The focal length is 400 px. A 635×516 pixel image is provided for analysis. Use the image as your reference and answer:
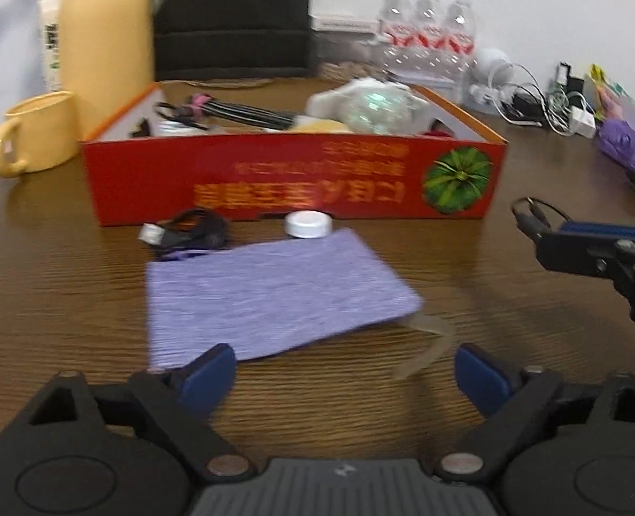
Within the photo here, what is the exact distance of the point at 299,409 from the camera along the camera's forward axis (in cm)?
16.9

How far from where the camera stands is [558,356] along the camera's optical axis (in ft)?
0.639

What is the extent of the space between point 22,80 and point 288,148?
74.4 cm

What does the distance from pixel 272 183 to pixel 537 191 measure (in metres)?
0.295

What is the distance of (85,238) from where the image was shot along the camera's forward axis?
0.894ft

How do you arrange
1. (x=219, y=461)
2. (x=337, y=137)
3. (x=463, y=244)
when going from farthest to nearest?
1. (x=463, y=244)
2. (x=337, y=137)
3. (x=219, y=461)

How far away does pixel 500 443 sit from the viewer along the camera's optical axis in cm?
6.3

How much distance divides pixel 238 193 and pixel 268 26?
1.309ft

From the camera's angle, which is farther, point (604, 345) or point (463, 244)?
point (463, 244)

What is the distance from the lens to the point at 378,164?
28.0 centimetres

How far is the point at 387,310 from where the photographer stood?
206 mm

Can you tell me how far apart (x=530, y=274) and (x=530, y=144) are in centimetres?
38.3

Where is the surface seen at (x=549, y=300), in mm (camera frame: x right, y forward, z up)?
(156, 236, -29)

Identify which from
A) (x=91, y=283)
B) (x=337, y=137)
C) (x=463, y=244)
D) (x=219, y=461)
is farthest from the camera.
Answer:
(x=463, y=244)

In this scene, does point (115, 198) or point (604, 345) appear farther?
point (115, 198)

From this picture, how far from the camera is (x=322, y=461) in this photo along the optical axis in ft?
0.201

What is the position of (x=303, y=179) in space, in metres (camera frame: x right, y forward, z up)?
(-0.010, 0.281, 0.056)

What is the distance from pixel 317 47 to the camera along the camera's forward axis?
563 mm

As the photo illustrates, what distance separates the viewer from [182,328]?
194 millimetres

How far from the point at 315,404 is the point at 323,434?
1.6 cm

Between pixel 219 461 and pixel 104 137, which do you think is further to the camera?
pixel 104 137

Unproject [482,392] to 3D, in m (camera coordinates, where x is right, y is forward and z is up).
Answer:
(0.052, 0.115, -0.043)

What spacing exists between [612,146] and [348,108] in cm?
53.5
